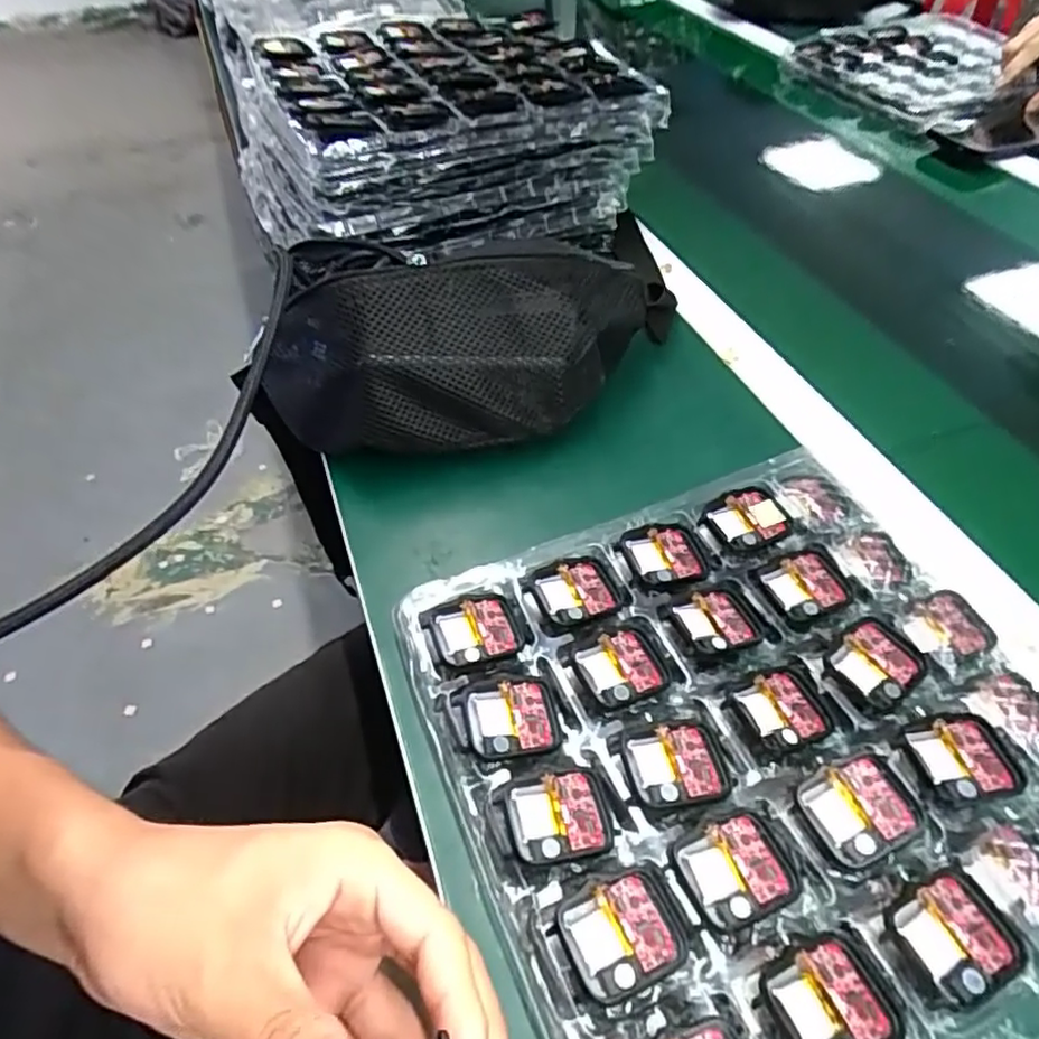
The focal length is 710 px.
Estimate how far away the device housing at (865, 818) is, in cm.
29.2
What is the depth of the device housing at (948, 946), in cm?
25.8
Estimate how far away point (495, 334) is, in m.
0.412
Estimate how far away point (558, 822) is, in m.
0.289
